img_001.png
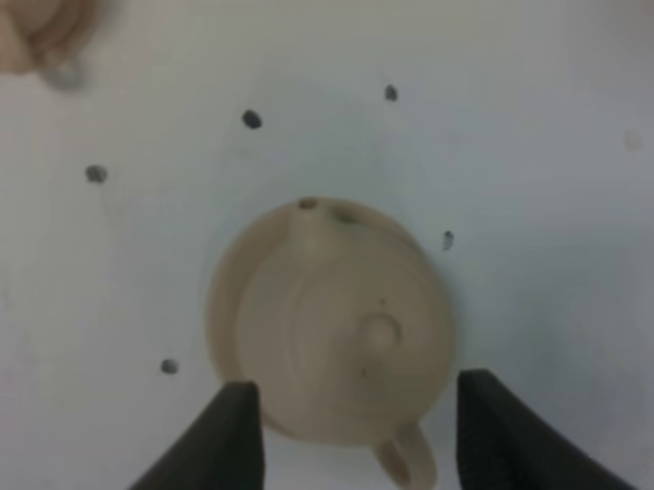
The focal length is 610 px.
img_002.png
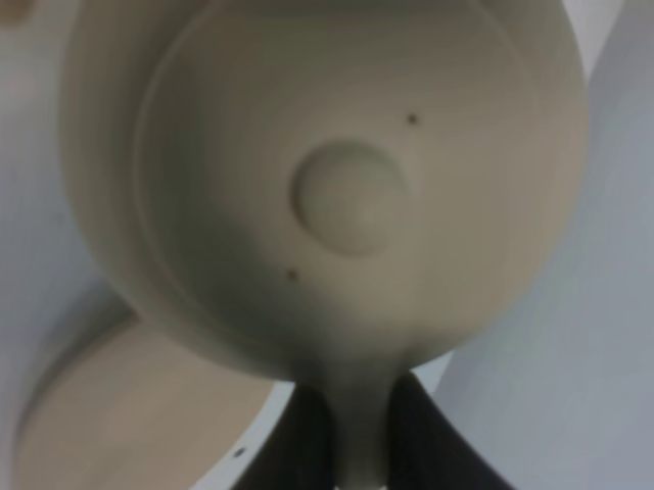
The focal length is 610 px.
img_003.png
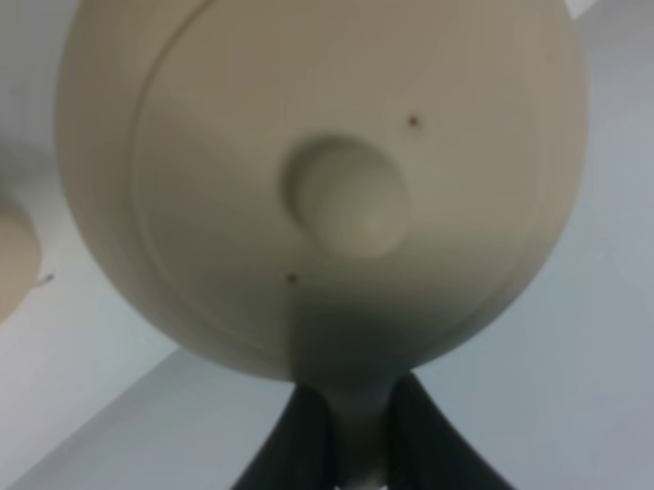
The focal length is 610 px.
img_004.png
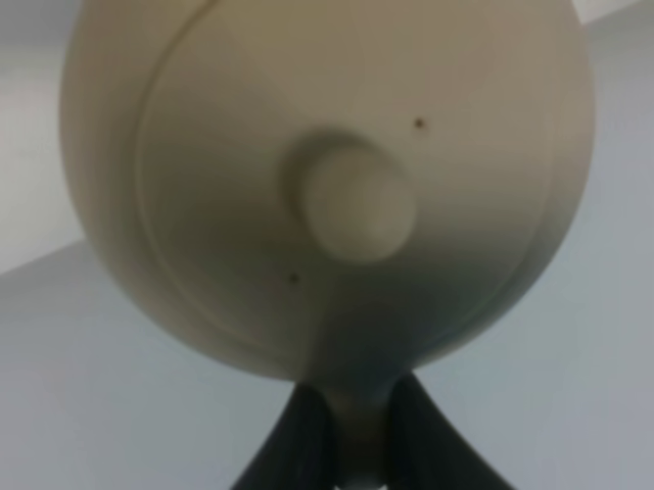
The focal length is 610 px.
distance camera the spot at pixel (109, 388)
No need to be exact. Around 40 cm.
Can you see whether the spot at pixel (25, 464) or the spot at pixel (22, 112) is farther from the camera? The spot at pixel (25, 464).
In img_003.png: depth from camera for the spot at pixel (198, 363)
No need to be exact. Around 44 cm.
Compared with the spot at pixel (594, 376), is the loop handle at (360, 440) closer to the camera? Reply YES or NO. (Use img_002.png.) YES.
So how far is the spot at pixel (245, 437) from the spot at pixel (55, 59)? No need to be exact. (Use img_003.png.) Around 34 cm.
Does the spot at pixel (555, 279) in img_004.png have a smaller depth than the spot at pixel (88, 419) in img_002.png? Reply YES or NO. NO.
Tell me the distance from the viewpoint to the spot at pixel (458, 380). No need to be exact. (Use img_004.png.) Around 39 cm.
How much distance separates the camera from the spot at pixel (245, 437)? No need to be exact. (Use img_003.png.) Around 44 cm.
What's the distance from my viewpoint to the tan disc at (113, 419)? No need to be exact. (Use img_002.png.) Around 21 cm.
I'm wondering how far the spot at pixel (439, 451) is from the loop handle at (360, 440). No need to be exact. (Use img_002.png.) Around 2 cm.
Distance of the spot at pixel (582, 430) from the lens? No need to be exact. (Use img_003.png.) Around 40 cm.
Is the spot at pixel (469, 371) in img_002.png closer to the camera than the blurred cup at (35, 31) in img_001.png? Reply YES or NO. NO.
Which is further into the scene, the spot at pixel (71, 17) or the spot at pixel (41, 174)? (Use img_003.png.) The spot at pixel (41, 174).
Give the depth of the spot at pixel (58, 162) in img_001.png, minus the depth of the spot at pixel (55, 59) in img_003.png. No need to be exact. 10 cm.
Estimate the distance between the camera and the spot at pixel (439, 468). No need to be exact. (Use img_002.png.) Around 8 cm.
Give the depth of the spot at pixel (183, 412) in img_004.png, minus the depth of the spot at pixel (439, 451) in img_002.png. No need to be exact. 31 cm.
